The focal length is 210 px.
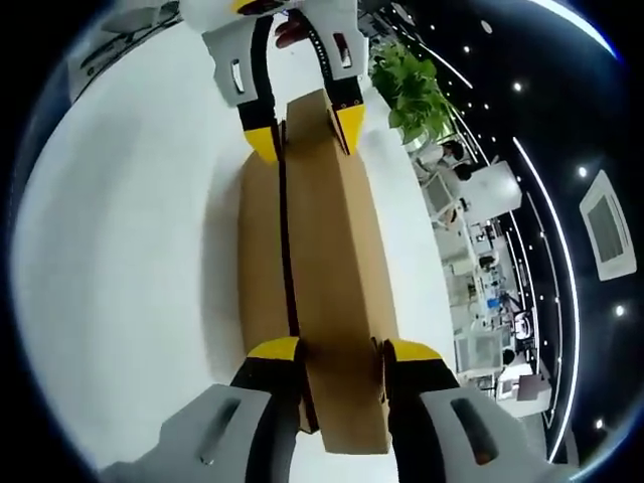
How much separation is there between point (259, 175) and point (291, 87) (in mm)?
358

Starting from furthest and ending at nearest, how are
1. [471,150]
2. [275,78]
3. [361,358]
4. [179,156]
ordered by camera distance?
[471,150] → [275,78] → [179,156] → [361,358]

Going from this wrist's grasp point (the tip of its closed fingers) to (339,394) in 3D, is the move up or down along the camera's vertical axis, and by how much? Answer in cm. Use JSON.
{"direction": "down", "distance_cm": 2.3}

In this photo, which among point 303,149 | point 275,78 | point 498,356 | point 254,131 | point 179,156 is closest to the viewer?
point 254,131

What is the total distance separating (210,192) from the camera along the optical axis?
0.652 ft

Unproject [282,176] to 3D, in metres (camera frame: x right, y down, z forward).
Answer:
(-0.047, -0.060, 0.175)

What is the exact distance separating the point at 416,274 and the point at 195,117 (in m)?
0.610

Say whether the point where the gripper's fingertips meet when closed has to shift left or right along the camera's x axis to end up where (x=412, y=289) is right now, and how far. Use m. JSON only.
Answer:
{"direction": "right", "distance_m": 0.185}

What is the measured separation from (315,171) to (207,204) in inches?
5.37

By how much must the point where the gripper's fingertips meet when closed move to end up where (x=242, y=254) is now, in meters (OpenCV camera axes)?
(-0.106, -0.046, 0.071)

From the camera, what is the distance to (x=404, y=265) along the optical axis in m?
0.516

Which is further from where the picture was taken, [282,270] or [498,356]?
[498,356]

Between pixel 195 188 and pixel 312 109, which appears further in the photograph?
pixel 195 188

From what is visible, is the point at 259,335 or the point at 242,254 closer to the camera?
the point at 259,335

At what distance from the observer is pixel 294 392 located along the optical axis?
0.211 ft

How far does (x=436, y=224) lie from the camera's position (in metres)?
2.378

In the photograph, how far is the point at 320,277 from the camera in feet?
0.366

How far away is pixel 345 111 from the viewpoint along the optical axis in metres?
0.126

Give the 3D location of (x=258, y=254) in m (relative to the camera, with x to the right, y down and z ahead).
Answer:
(-0.067, 0.008, 0.174)

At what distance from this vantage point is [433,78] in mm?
448

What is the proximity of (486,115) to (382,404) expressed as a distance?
19.817ft

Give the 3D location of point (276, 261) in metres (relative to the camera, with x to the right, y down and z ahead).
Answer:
(-0.045, 0.012, 0.154)

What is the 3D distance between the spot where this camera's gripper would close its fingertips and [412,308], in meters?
0.411

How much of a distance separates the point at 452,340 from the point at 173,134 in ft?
3.309

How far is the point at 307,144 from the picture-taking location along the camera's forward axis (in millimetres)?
151

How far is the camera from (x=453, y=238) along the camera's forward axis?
271.9cm

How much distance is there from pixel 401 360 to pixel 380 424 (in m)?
0.043
